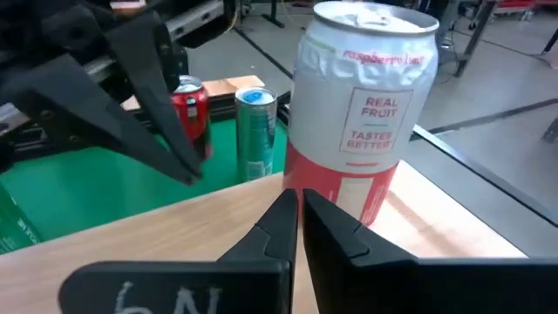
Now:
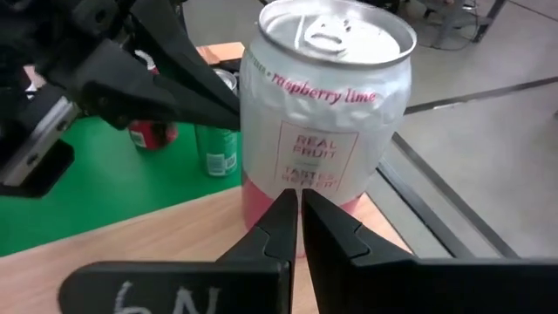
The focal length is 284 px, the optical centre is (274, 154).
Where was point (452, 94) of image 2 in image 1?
[444, 123]
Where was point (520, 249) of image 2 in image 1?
hidden
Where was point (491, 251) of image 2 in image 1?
hidden
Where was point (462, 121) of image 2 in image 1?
[457, 147]
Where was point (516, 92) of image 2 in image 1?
[501, 119]
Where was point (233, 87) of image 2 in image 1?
[274, 98]
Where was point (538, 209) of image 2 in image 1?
[545, 228]
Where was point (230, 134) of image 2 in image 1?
[270, 141]
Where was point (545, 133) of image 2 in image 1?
[537, 155]
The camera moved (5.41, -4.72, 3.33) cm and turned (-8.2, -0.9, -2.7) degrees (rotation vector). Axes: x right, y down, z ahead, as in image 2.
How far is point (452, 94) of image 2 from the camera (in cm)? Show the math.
Same point in image 1: (444, 123)
Lens distortion: small
Corrected for the turn = (444, 123) rotated by (8.2, 0.9, 2.7) degrees = (457, 89)
Disparity in x = 457 − 452 = 5 px, too small to triangulate
Depth ≈ 215.4 cm
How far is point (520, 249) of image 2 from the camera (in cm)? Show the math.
Same point in image 1: hidden, so can't triangulate
Depth ≈ 128.7 cm
